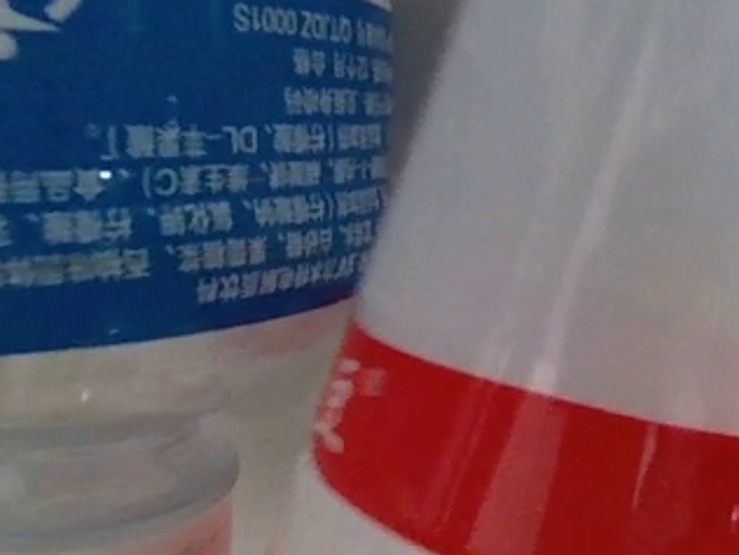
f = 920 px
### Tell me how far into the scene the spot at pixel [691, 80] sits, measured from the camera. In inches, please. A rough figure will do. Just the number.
3

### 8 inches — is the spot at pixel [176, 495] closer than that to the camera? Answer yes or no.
yes

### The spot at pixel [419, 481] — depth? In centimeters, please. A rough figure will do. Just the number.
7

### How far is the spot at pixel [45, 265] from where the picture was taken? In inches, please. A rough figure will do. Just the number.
3

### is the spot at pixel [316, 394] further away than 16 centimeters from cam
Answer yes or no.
no

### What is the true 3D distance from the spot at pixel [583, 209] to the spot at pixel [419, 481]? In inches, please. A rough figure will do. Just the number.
1

